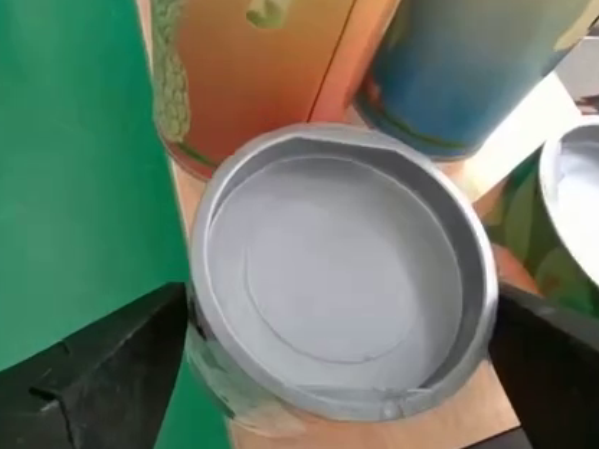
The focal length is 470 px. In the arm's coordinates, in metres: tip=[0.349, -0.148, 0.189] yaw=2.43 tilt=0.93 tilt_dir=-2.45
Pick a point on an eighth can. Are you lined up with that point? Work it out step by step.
Eighth can: at (340, 279)
Where the gripper would land, going straight down: (347, 312)
Gap right in the picture ≈ -0.004 m
Gap up in the picture ≈ 0.003 m
Picture right, in the arm's axes = (cos(yaw), sin(yaw)) = (cos(2.43), sin(2.43)) = (-0.757, 0.653)
Picture up, in the arm's axes = (-sin(yaw), cos(yaw)) = (-0.653, -0.757)
Move = gap right * picture right + gap up * picture up = -0.004 * (-0.757, 0.653) + 0.003 * (-0.653, -0.757) = (0.001, -0.005) m
Goal = tip + move = (0.349, -0.148) + (0.001, -0.005) = (0.350, -0.153) m
Distance to move = sqrt(0.001^2 + (-0.005)^2) = 0.005 m
Lined up (within 0.02 m)? 0.005 < 0.02, so yes
